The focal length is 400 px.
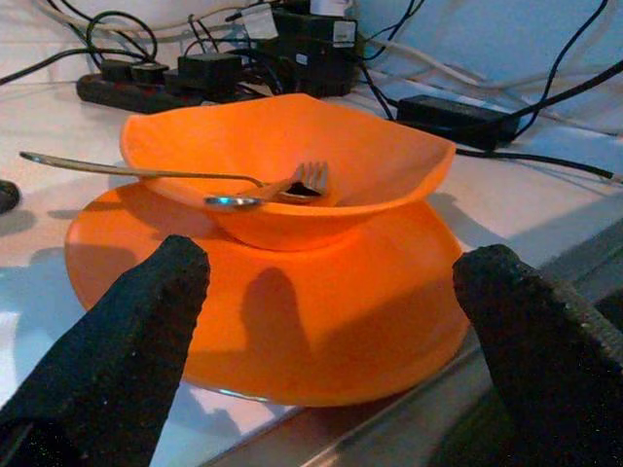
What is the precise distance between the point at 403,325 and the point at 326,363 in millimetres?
44

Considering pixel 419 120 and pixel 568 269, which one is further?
pixel 419 120

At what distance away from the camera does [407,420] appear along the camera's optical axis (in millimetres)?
153

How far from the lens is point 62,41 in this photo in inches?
21.60

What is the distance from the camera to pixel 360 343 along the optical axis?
6.78 inches

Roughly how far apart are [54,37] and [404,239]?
1.912 feet

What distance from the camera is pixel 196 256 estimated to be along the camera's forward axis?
9.1 centimetres

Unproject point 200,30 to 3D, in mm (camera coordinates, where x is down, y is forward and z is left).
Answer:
(-327, 637, 185)

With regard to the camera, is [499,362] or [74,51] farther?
[74,51]

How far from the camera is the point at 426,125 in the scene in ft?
1.486

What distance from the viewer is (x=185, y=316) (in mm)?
82

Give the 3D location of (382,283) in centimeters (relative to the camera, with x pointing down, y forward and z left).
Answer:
(3.0, 21.0, -3.8)

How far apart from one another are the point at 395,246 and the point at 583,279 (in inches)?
4.73

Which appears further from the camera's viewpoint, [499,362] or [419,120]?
[419,120]

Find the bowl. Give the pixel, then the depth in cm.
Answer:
(292, 164), 29.9 cm

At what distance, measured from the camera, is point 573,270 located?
0.811 ft

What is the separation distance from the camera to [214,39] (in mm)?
643

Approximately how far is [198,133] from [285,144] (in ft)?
0.217
